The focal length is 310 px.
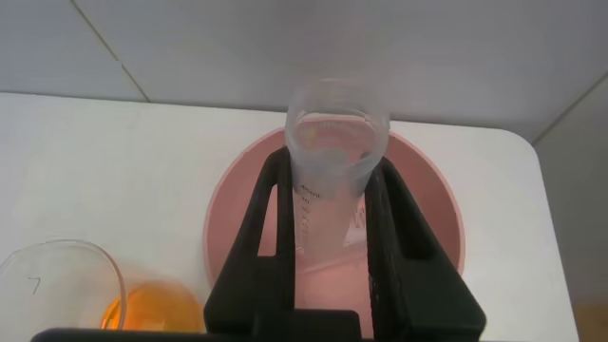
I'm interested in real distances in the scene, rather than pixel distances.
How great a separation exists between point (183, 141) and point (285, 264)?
26.0 centimetres

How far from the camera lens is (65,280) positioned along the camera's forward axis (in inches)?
9.80

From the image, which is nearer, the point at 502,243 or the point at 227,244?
the point at 227,244

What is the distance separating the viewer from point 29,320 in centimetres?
23.6

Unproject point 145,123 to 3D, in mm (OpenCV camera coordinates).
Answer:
(-164, -54, 322)

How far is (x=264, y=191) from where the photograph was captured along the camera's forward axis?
0.107 metres

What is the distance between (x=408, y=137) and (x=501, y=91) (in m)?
0.080

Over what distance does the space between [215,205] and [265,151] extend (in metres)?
0.052

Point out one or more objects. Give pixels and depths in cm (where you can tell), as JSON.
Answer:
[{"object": "clear test tube", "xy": [336, 132]}, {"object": "beaker", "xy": [59, 276]}, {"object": "pink bowl", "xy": [237, 194], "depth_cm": 20.7}]

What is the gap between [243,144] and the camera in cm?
30.0

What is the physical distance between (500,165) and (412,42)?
0.137m

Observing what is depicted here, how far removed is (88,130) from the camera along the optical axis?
0.324 metres

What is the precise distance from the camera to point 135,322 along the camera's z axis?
0.740 ft

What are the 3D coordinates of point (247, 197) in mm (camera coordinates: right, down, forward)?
(-37, 16, 213)

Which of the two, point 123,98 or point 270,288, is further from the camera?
point 123,98

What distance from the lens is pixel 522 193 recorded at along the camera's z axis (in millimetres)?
255

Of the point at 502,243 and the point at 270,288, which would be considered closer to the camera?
the point at 270,288

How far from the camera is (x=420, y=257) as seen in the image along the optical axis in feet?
0.276
